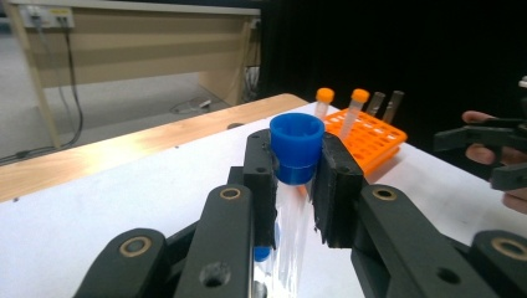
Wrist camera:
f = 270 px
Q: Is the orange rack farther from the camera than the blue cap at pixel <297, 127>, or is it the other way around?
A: the orange rack
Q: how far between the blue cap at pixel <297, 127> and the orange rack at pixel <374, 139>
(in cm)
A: 38.0 cm
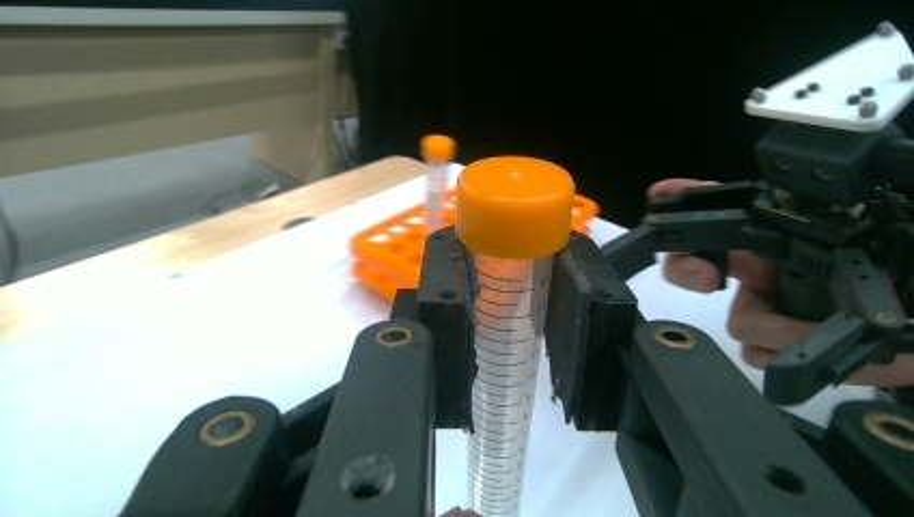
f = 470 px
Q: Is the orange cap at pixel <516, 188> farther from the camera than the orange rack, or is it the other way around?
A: the orange rack
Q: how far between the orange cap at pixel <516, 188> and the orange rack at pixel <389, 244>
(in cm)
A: 29.2 cm
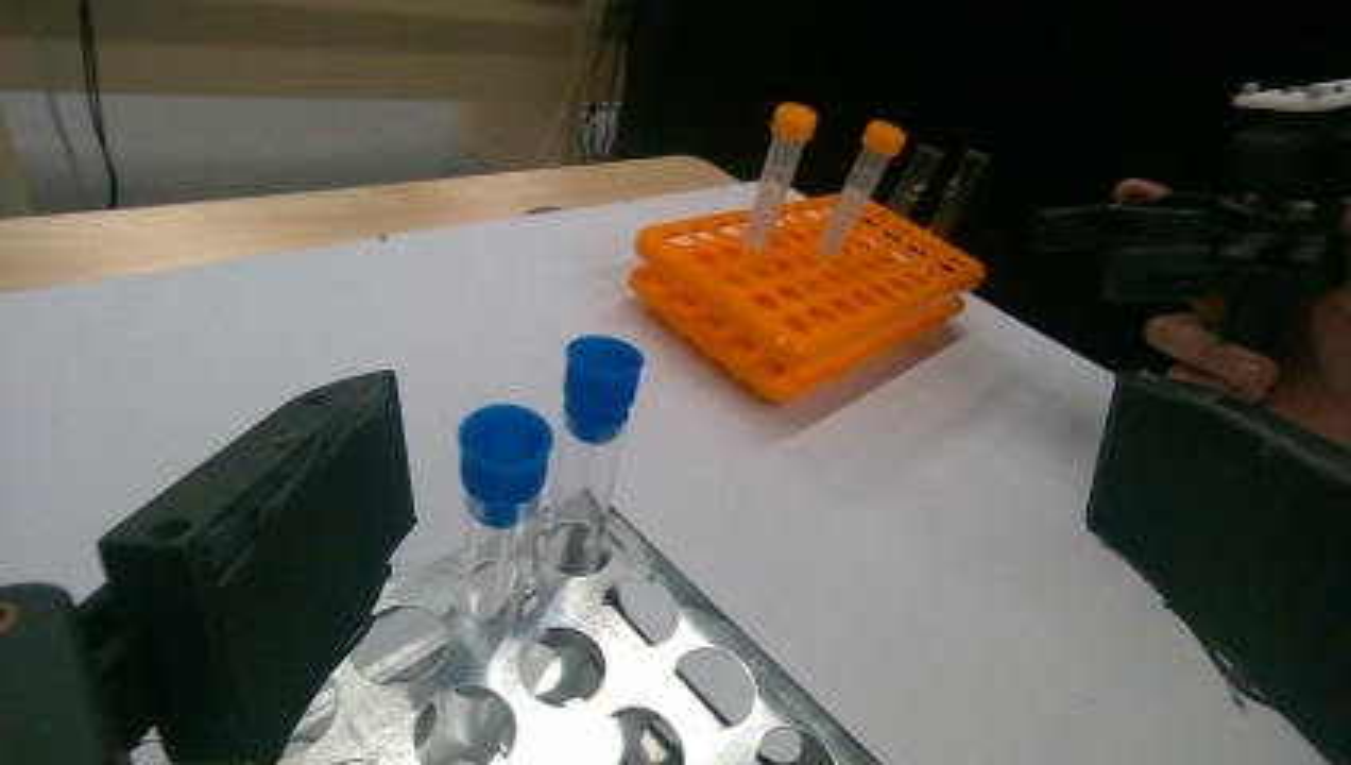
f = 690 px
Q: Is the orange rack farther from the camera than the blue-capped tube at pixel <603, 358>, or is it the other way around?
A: the orange rack
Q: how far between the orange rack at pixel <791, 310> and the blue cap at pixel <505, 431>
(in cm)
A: 25.6 cm
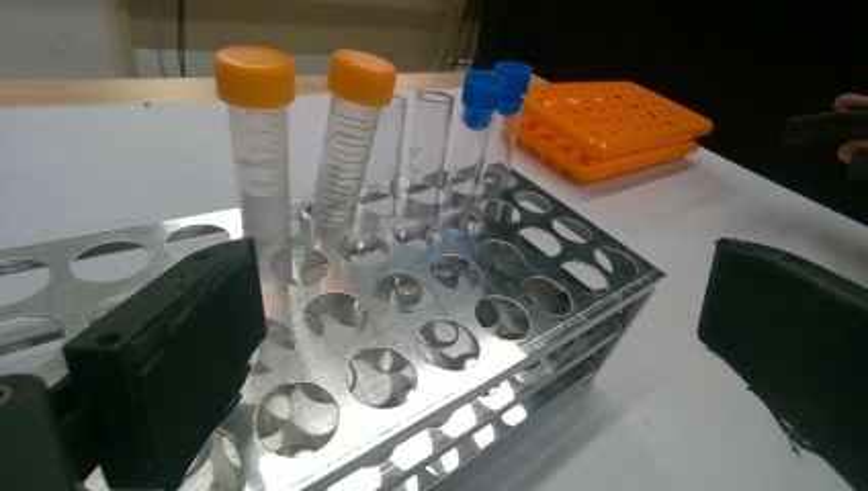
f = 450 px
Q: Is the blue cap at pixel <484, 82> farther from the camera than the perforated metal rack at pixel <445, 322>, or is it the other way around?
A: the blue cap
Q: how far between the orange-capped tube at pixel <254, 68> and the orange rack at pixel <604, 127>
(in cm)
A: 36.2 cm
